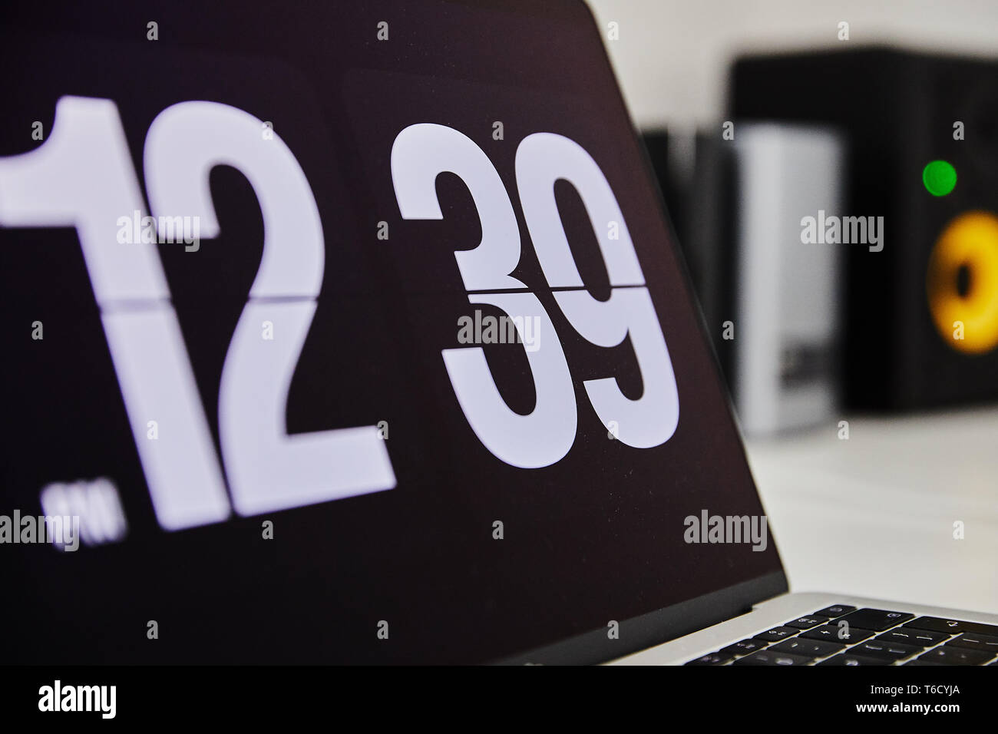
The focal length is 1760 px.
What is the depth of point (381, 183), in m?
0.394
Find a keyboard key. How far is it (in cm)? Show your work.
Location: (772, 658)
Opposite edges: (731, 663), (812, 658)
Size in the image = sqrt((812 - 731)^2 + (663 - 658)^2) = 81 px
Actual size: about 1.7 cm
Distance from the camera = focal length * actual size / size in the image = 1760 * 1.7 / 81 = 36.9 cm
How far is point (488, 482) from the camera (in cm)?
38.6
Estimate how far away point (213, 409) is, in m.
0.354
